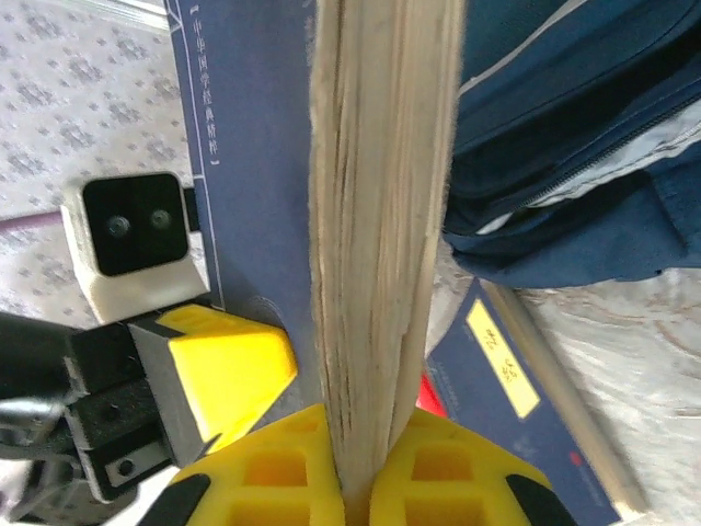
1. Okay, how far behind the point at x=181, y=194 does the point at x=498, y=34 sit in mm? Just the number.
104
2. Distance of the point at x=604, y=92 from the lens in mm? Just the number.
202
3. i need the depth for the point at x=604, y=362
In mm, please. Just the number.
273
